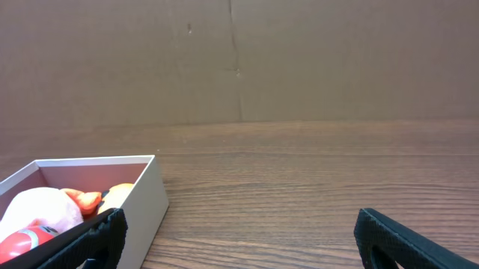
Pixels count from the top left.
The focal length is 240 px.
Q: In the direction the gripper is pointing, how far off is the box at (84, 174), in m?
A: 0.236m.
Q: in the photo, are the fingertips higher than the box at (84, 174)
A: No.
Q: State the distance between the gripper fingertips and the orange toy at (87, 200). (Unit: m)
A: 0.335m.
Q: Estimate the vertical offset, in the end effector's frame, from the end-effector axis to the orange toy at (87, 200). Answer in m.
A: 0.160m down.
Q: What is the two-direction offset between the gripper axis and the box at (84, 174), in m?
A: 0.236m left; 0.139m down.
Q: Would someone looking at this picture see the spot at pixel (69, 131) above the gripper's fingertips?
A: Yes.
